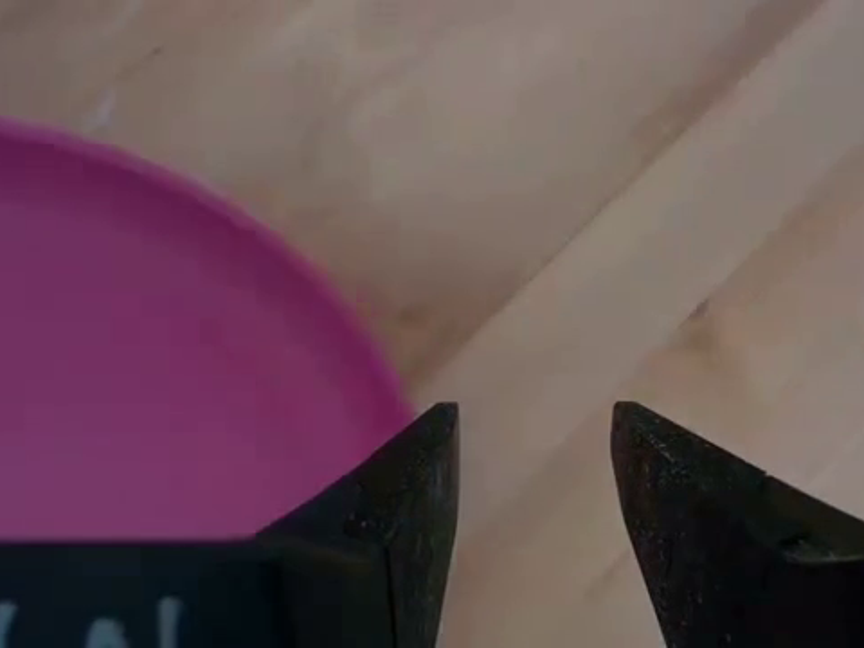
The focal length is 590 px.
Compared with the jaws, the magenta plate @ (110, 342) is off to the left.
